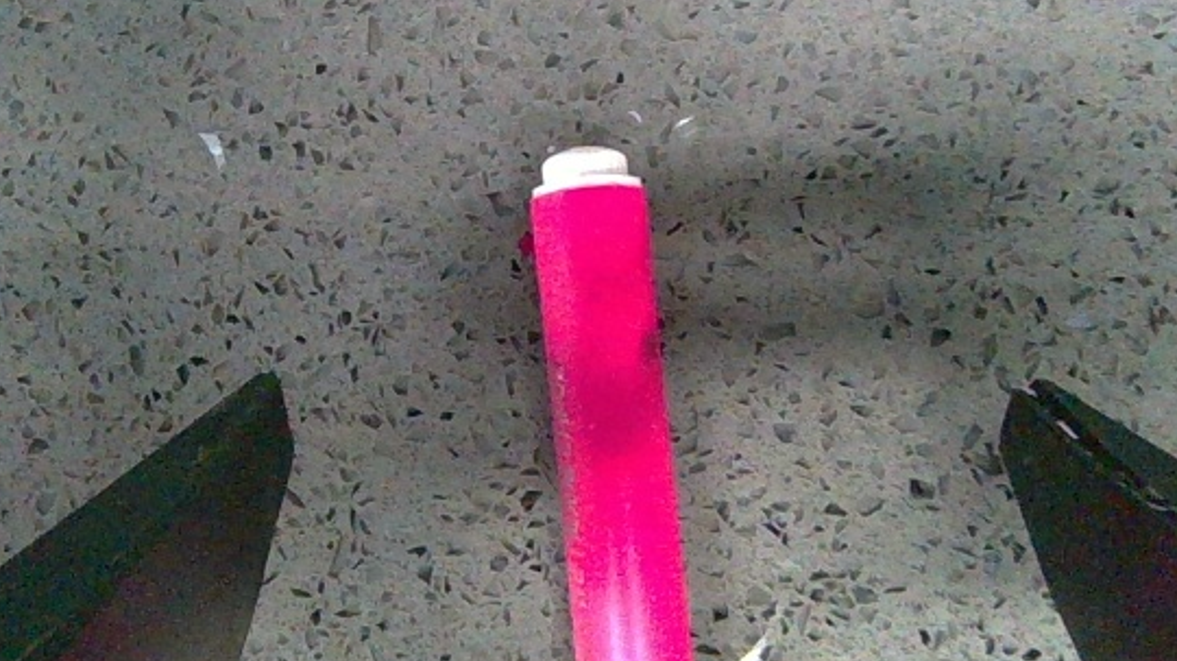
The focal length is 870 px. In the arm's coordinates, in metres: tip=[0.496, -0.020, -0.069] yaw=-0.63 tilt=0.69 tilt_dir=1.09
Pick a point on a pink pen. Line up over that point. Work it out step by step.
Pink pen: pixel (615, 437)
Going straight down, the gripper lands at: (629, 400)
Gap right in the picture ~ -0.002 m
Gap up in the picture ~ -0.004 m
Picture right, in the arm's axes = (cos(yaw), sin(yaw)) = (cos(-0.63), sin(-0.63)) = (0.808, -0.589)
Picture up, in the arm's axes = (-sin(yaw), cos(yaw)) = (0.589, 0.808)
Move = gap right * picture right + gap up * picture up = -0.002 * (0.808, -0.589) + (-0.004) * (0.589, 0.808) = (-0.004, -0.002) m
New position = tip + move = (0.496, -0.020) + (-0.004, -0.002) = (0.492, -0.022) m
Length of the move = sqrt((-0.004)**2 + (-0.002)**2) = 0.004 m
Lined up already (within 0.02 m)? 0.004 < 0.02, so yes
